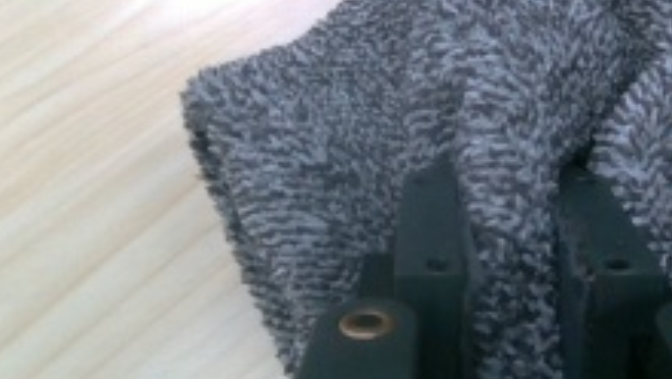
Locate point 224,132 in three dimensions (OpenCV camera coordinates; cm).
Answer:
(-1.8, -0.9, 11.3)

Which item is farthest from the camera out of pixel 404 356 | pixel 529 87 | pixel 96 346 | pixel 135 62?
pixel 135 62

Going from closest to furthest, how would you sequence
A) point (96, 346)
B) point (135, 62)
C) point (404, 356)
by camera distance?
point (404, 356) → point (96, 346) → point (135, 62)

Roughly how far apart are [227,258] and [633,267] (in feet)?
0.385

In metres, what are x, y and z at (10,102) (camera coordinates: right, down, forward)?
(-0.091, -0.025, 0.202)

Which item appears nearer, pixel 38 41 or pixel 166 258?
pixel 166 258

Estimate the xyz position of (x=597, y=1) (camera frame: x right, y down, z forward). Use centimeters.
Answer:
(3.8, -2.8, 9.3)

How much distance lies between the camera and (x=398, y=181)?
100 mm

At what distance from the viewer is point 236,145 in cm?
11.0

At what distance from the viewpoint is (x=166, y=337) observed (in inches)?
6.43

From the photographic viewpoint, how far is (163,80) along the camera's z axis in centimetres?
19.6

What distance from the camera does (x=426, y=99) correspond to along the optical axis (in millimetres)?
96

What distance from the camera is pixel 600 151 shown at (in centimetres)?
8.7

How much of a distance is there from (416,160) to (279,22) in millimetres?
114

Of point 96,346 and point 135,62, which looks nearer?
point 96,346

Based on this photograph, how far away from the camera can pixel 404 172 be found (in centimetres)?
10.0

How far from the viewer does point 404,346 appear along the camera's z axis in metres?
0.065

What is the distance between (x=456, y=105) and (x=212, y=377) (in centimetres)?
9.7

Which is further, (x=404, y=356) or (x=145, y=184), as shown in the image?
(x=145, y=184)

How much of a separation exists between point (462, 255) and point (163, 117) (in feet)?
0.440

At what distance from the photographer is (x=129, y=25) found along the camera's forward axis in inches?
8.16

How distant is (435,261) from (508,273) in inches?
0.43
